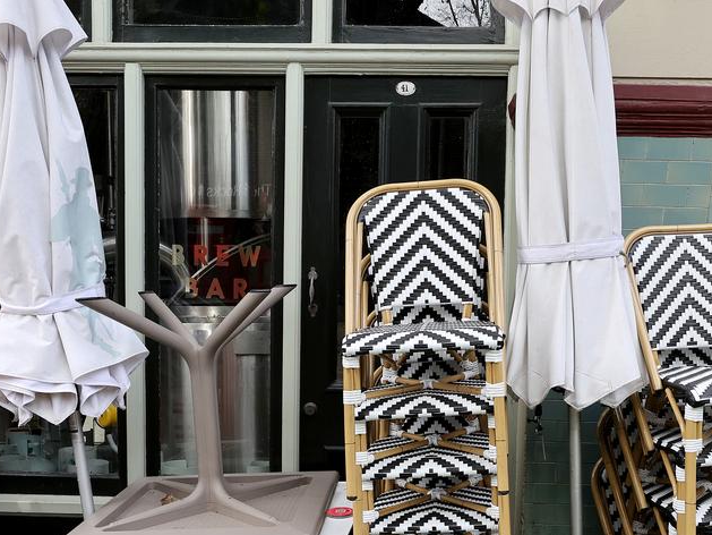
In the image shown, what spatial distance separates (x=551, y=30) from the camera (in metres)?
2.43

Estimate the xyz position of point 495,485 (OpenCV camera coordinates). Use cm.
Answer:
(41, 65, 222)

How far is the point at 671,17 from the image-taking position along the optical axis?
2985mm

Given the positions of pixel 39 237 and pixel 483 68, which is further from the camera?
pixel 483 68

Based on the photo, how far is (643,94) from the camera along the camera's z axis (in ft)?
9.54

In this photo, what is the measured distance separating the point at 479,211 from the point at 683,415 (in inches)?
37.4

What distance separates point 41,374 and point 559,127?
181 centimetres

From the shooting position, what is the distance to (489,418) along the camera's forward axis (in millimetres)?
2214

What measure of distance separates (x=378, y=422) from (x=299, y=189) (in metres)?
1.11

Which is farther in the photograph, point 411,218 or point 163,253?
point 163,253

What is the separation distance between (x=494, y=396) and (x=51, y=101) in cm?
168

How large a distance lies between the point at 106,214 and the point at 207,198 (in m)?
0.43

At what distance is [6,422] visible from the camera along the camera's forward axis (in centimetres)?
337

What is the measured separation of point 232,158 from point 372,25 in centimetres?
81

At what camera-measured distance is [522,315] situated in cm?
246

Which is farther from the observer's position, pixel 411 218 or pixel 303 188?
pixel 303 188

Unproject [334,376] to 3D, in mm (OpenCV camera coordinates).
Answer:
(-90, 465, 3229)

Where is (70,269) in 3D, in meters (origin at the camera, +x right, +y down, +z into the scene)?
(-0.92, 0.01, 2.52)

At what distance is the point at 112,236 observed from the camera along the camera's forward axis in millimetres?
3332

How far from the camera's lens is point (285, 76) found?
3.25 m

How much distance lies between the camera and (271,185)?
3.29 metres
